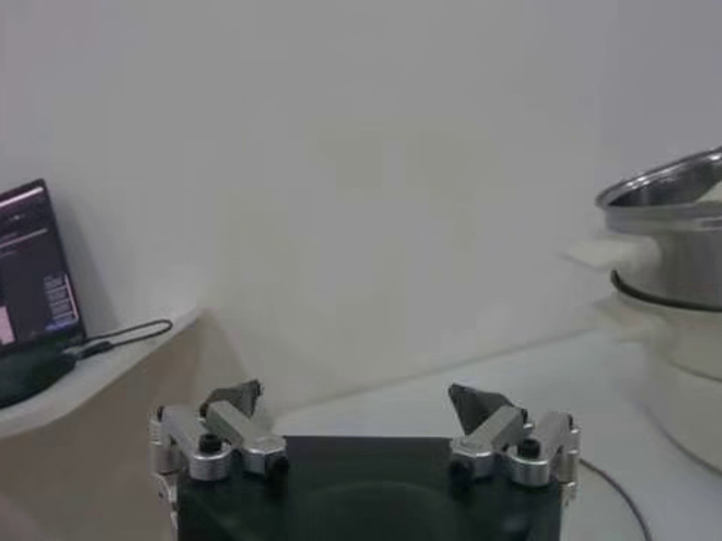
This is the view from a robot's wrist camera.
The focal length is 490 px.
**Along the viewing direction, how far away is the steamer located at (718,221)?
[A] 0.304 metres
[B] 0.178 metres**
[A] 0.304 metres

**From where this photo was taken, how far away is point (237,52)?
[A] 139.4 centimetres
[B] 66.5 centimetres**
[B] 66.5 centimetres

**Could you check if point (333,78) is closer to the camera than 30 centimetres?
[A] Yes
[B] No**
[B] No

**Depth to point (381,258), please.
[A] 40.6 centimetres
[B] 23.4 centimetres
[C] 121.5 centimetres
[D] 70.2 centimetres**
[D] 70.2 centimetres

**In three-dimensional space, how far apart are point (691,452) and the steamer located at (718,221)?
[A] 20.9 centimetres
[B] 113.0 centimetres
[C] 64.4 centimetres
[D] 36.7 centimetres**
[A] 20.9 centimetres

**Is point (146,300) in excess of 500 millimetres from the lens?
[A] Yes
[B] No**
[A] Yes

